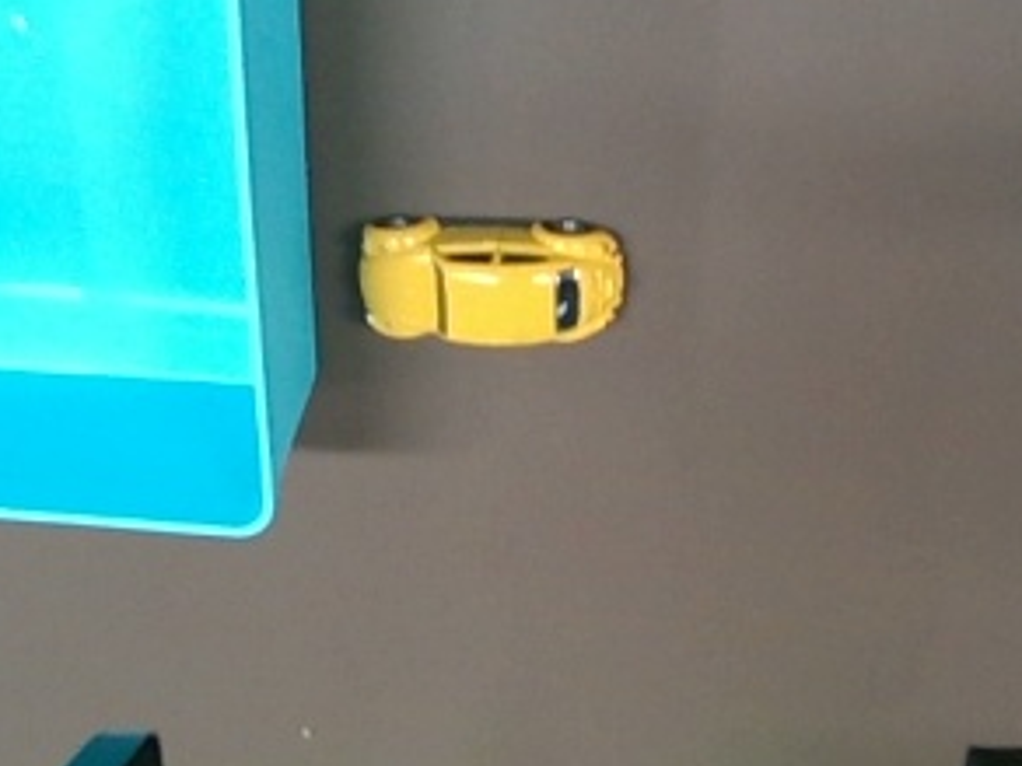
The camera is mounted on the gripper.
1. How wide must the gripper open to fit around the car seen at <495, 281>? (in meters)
The car seen at <495, 281>: about 0.050 meters.
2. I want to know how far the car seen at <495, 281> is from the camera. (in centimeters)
Around 52.4 centimeters.
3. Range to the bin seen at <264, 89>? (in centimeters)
That's 44.1 centimeters.
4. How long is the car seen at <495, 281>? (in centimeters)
Best guess, 10.7 centimeters.
